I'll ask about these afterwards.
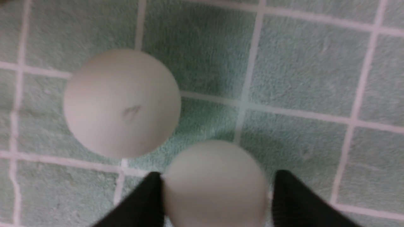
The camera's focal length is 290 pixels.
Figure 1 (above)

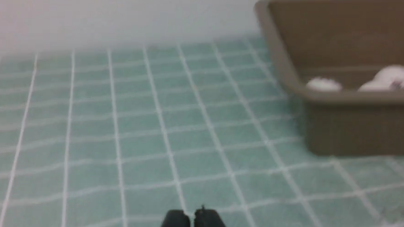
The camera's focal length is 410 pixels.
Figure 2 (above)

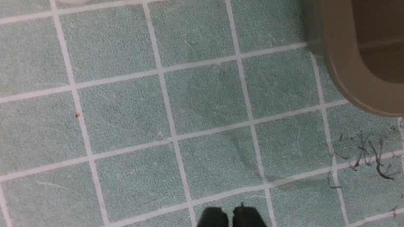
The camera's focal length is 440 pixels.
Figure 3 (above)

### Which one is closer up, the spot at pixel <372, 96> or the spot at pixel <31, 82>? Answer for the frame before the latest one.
spot at pixel <372, 96>

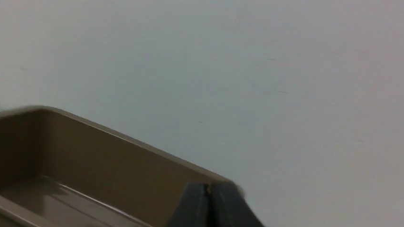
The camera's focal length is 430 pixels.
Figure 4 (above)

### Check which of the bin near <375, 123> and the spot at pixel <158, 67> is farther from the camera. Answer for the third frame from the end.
spot at pixel <158, 67>

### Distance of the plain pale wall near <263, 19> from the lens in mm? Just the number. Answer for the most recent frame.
560

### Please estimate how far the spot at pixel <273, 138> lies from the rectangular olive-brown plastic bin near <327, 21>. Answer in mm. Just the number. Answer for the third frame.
102

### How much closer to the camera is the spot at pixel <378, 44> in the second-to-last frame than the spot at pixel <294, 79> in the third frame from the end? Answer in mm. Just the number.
54

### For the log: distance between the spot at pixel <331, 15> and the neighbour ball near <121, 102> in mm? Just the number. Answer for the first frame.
91

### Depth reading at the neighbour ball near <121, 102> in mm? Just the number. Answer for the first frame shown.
88

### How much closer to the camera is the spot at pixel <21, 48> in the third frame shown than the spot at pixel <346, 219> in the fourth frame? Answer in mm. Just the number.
348

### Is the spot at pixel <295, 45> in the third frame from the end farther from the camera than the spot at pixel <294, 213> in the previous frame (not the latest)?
yes

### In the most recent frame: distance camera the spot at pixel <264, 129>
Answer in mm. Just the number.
597

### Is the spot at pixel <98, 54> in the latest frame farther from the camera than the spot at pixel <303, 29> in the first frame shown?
yes

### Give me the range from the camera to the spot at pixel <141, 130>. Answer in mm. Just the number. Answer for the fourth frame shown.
675

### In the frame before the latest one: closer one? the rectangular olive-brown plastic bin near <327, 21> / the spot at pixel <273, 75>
rectangular olive-brown plastic bin near <327, 21>

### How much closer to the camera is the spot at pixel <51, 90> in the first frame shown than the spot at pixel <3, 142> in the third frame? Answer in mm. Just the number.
108

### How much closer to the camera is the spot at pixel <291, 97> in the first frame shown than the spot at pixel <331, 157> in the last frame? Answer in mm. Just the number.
446

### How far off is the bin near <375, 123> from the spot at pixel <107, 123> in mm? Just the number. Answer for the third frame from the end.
249

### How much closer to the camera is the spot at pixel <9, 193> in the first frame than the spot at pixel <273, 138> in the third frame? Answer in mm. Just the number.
127

